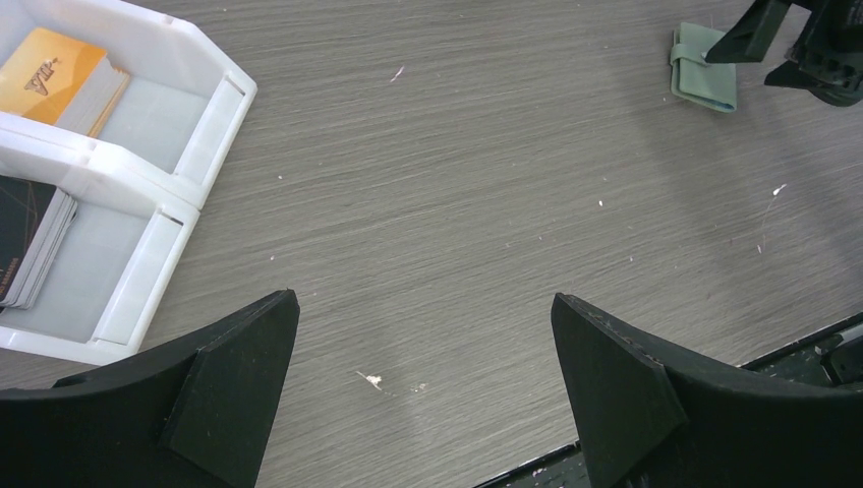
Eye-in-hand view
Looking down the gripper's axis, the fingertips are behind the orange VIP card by 9.2 inches.
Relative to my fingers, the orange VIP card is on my left.
